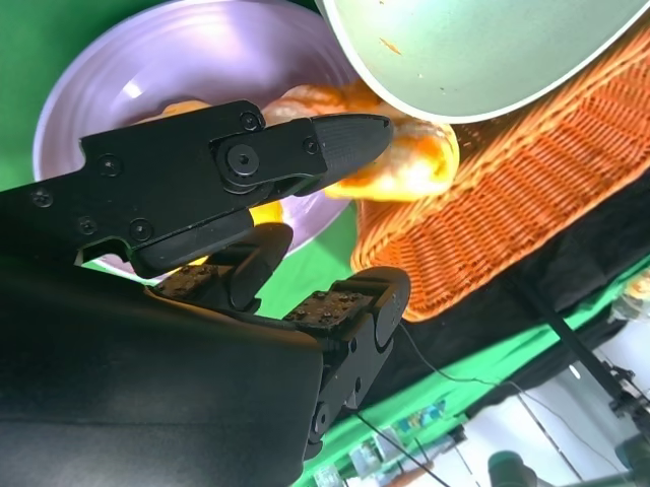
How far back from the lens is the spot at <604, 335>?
97.5 cm.
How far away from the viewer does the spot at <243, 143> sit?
8.3 cm.
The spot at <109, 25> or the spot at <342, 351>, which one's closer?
The spot at <342, 351>.
